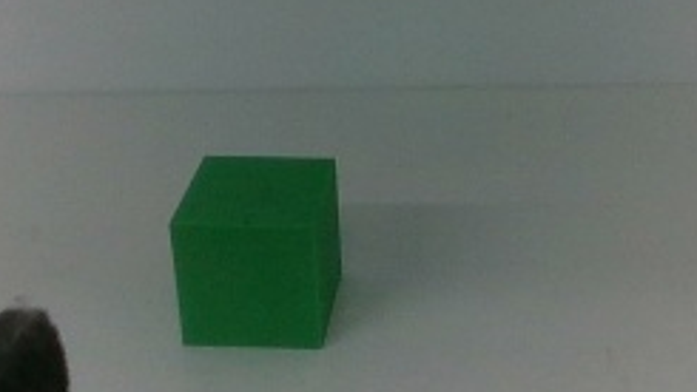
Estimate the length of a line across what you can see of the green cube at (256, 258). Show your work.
True size ≈ 6.8 cm
Edge pixels: (256, 157), (256, 345)
Apparent size = 345 - 157 = 188 px
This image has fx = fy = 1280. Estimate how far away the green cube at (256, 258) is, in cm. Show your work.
Depth = focal length · true size / apparent size = 1280 · 6.8 / 188 = 46.3 cm
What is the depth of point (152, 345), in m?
0.460
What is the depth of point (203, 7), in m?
0.646
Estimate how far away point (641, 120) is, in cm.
61.8
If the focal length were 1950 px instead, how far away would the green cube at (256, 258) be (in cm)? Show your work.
Depth = focal length · true size / apparent size = 1950 · 6.8 / 188 = 70.5 cm
